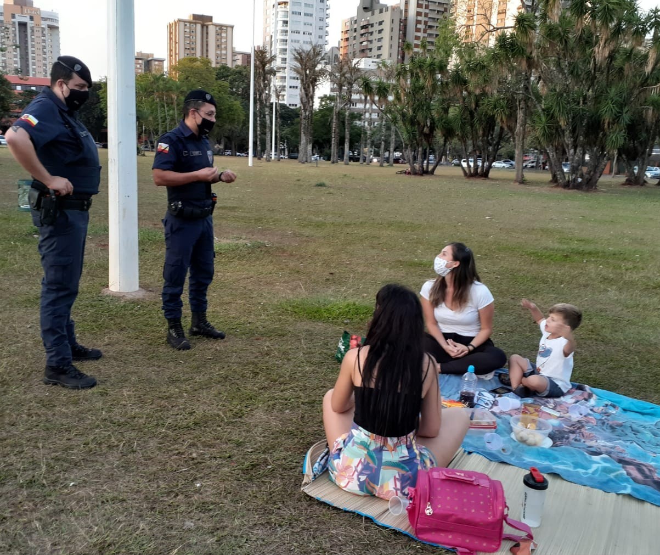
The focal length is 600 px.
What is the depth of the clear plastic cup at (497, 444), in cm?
372.5
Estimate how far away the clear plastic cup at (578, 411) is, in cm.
427.0
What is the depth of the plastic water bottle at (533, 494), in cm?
283.0
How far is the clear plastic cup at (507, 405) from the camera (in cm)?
432.4
